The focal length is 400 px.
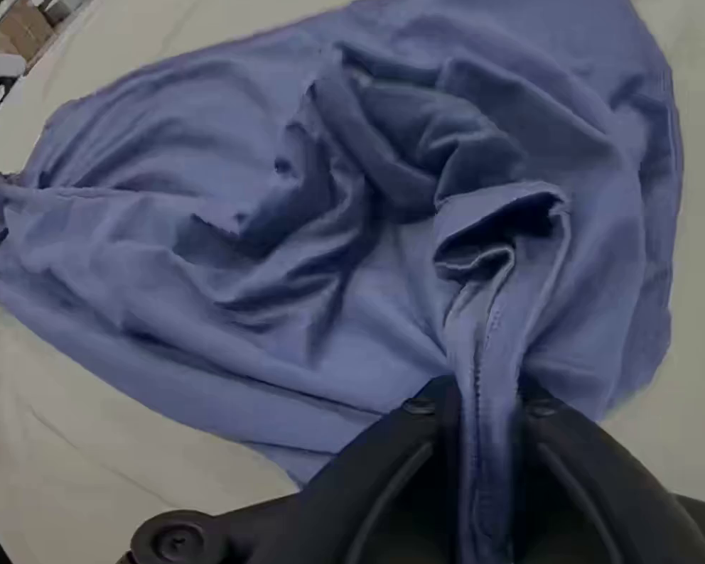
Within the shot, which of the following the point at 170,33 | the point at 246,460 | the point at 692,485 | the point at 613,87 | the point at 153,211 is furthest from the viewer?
the point at 170,33

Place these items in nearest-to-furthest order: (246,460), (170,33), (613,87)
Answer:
(613,87), (246,460), (170,33)

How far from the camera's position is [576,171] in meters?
0.12

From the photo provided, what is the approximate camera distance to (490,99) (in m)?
0.14

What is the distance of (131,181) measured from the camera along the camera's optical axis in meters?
0.24

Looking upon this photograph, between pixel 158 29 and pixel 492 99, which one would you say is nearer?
pixel 492 99

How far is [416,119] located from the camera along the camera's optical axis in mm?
155

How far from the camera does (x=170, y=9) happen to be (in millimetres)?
480

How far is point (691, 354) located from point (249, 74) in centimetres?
27.0

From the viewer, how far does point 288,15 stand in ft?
1.04

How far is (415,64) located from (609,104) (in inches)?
3.57

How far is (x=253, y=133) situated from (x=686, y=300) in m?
0.22

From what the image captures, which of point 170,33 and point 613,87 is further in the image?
point 170,33

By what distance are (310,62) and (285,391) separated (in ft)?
0.56

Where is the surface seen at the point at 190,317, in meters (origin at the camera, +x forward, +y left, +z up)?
(0.177, 0.073, -0.017)

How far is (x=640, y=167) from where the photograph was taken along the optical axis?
0.12 meters

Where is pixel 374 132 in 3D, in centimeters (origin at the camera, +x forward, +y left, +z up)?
(16.5, -0.7, 6.3)

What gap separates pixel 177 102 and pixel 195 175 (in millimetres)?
77

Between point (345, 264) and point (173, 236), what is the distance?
0.326ft

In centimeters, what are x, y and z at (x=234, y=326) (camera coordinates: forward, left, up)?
(17.0, 5.0, -1.9)

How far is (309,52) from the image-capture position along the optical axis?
211 millimetres

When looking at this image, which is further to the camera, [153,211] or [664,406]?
[153,211]

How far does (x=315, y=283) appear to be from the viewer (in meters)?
0.16
